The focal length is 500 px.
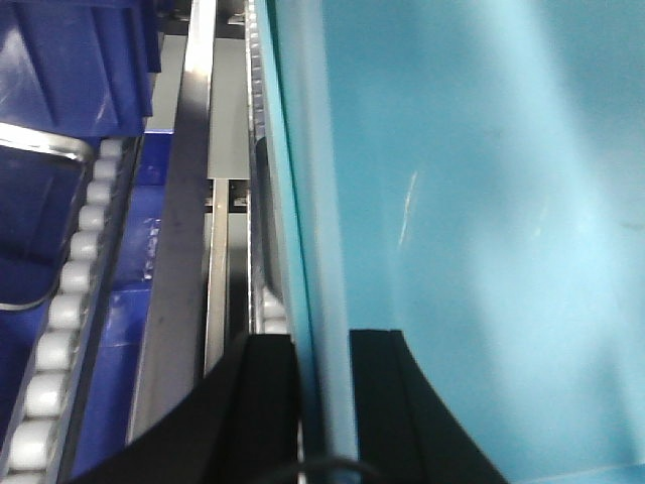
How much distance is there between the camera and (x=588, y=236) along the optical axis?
212 mm

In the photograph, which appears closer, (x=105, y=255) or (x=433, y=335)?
(x=433, y=335)

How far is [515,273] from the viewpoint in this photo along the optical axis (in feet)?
0.705

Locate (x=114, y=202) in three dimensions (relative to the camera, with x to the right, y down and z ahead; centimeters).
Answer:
(-19.6, -1.8, 50.0)

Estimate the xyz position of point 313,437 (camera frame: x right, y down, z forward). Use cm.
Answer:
(0.1, 4.3, 9.8)

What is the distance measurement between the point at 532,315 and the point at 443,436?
0.155 meters

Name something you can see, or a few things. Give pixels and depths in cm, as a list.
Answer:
- pale sky-blue bin (485, 201): 21.6 cm

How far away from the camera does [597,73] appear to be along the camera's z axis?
21.3 cm

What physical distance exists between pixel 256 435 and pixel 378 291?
13.8cm

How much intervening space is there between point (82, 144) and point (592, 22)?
495mm

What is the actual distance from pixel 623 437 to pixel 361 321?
0.115 meters

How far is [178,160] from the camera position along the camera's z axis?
0.494m

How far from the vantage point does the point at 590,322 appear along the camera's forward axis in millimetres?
212

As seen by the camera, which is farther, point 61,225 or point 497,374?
point 61,225

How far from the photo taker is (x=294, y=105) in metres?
0.125

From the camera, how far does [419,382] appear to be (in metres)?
0.092

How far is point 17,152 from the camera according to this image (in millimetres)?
535

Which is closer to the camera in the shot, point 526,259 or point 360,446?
point 360,446
